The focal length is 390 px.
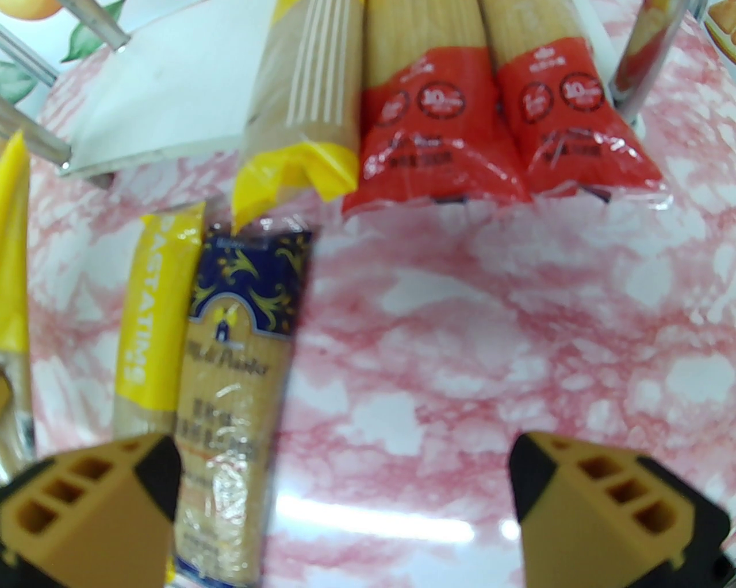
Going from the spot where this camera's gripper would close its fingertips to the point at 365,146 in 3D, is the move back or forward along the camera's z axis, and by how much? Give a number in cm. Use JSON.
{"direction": "forward", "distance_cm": 7.4}

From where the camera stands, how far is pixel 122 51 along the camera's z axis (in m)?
0.32

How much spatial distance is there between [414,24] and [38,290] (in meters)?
0.48

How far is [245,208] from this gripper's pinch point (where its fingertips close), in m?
0.14

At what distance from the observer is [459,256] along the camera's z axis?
0.24 m

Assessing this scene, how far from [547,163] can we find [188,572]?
0.35 meters

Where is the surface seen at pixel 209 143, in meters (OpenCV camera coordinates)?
(-0.091, -0.090, 0.236)

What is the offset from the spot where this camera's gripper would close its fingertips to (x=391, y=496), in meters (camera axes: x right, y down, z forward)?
(0.027, 0.090, 0.122)

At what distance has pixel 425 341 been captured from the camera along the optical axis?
0.23 meters

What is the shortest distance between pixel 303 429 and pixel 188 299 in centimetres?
12.2

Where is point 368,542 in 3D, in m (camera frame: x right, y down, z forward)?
(0.015, 0.175, 0.207)

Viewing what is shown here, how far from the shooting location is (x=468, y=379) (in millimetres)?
218

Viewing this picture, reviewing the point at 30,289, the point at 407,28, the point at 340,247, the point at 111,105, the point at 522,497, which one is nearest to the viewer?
the point at 522,497

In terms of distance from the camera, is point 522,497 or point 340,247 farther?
point 340,247

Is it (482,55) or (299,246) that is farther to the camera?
(299,246)

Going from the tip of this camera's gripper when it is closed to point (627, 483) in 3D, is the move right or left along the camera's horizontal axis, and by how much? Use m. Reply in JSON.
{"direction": "right", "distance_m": 0.060}

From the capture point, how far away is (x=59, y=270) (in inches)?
13.61

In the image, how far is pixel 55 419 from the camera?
11.91 inches

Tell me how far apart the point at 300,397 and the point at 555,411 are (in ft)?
0.54

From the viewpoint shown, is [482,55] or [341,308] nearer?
[482,55]

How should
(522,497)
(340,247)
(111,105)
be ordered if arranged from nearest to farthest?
(522,497) → (340,247) → (111,105)

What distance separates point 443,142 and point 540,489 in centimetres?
12.9

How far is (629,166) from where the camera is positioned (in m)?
0.12

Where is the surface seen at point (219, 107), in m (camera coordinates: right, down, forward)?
(-0.087, -0.119, 0.238)

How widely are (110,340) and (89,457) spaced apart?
0.905 feet

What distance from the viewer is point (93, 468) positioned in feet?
0.23

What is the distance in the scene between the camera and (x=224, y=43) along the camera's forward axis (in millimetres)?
260
